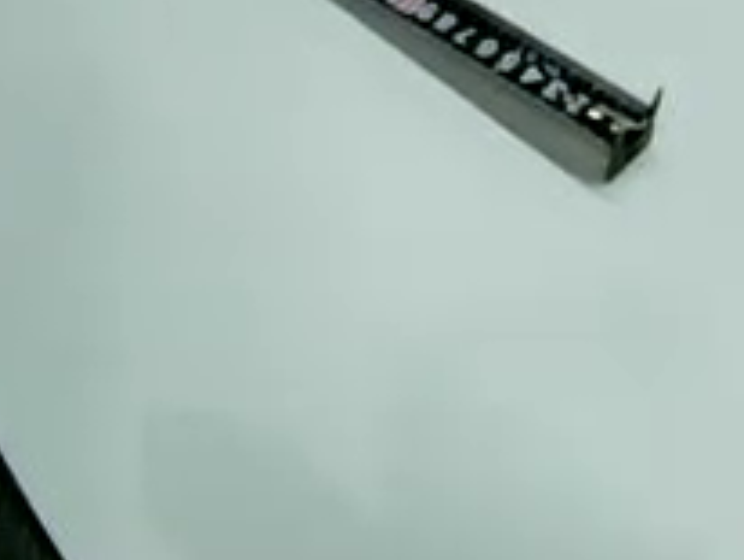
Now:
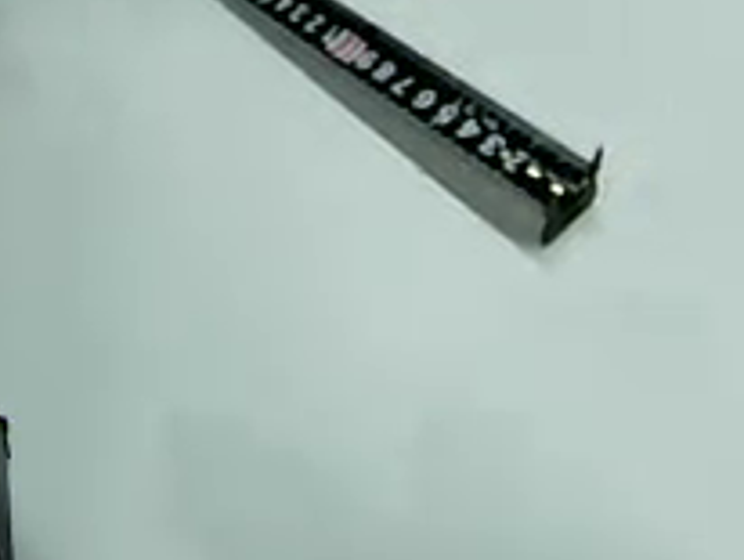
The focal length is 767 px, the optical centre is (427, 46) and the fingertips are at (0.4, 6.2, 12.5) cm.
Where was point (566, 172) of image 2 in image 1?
[626, 113]
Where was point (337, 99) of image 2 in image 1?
[397, 47]
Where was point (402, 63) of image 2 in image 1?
[463, 14]
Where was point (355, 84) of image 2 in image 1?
[418, 34]
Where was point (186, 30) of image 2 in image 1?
out of view
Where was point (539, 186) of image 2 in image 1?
[601, 126]
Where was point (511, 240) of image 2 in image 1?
[573, 177]
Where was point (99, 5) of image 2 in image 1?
out of view
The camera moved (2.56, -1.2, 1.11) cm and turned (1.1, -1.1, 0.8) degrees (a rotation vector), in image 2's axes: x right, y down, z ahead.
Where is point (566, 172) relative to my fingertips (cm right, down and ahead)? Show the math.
Same point in image 1: (626, 113)
Lens distortion: small
With the camera's turn undone = (626, 113) rotated by (-1.1, 1.1, -0.8) degrees = (643, 125)
Shift in x = 643 - 566 = 77 px
Pixels from centre = 643 - 427 = 216 px
Depth = (focal length * move right - pixels from centre * move ahead) / shift = (767 * 2.56 - 216 * 1.11) / 77 = (1963.52 - 239.76) / 77 = 1723.76 / 77 = 22.4 cm
Right of the camera = (x - centre x) * depth / focal length = (566 - 427) * 22.4 / 767 = 4.1 cm
Down from the camera = (y - centre y) * depth / focal length = (172 - 46) * 22.4 / 767 = 3.7 cm
Offset = (right, down, depth) - fingertips = (4.1, 3.7, 22.4) - (0.4, 6.2, 12.5) = (3.7, -2.5, 9.9) cm
Between the fingers? no
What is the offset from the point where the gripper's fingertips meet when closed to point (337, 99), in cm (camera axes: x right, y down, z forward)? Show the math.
Same point in image 1: (397, 47)
Lens distortion: small
With the camera's turn undone = (397, 47) rotated by (-1.1, 1.1, -0.8) degrees = (412, 62)
Shift in x = 412 - 337 = 75 px
Pixels from centre = 412 - 427 = -15 px
Depth = (focal length * move right - pixels from centre * move ahead) / shift = (767 * 2.56 - (-15) * 1.11) / 75 = (1963.52 - (-16.65)) / 75 = 1980.17 / 75 = 26.4 cm
Right of the camera = (x - centre x) * depth / focal length = (337 - 427) * 26.4 / 767 = -3.1 cm
Down from the camera = (y - centre y) * depth / focal length = (99 - 46) * 26.4 / 767 = 1.8 cm
Offset = (right, down, depth) - fingertips = (-3.1, 1.8, 26.4) - (0.4, 6.2, 12.5) = (-3.5, -4.4, 13.9) cm
Between the fingers? no
